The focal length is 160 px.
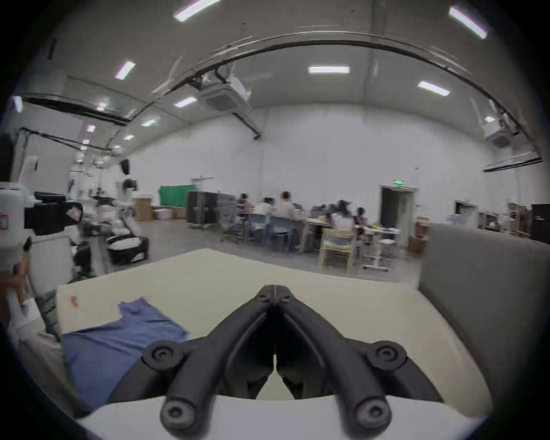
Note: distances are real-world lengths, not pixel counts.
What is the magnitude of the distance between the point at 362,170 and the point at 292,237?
395.2 centimetres

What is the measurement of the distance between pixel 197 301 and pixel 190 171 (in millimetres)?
8731

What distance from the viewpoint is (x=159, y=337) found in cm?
39.0

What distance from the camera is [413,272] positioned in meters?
2.430

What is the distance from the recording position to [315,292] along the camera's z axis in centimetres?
92.0

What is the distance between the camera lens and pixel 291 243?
3581 mm

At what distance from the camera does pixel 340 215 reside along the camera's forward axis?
265.4 cm

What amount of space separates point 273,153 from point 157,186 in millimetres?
8015

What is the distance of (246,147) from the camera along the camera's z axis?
21.683ft

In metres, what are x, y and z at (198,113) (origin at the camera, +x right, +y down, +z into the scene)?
(-3.835, -5.400, 6.480)

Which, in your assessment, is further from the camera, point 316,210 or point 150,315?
point 316,210

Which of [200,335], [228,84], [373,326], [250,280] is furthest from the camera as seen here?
[228,84]

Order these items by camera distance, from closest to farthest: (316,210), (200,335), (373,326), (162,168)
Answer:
(200,335), (373,326), (316,210), (162,168)

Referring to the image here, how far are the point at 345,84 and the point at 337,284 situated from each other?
247.88 inches

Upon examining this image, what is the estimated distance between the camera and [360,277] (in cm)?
233.6

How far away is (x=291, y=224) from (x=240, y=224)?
5.535 feet

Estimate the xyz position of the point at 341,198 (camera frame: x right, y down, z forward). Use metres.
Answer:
(2.388, -0.799, 5.511)

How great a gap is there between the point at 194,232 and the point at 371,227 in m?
4.847

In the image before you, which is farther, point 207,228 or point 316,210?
point 207,228

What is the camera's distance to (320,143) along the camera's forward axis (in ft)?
18.412

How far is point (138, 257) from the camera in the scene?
73.54 inches

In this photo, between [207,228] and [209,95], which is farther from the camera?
[207,228]

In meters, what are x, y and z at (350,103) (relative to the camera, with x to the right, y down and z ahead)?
(3.071, -4.731, 5.041)
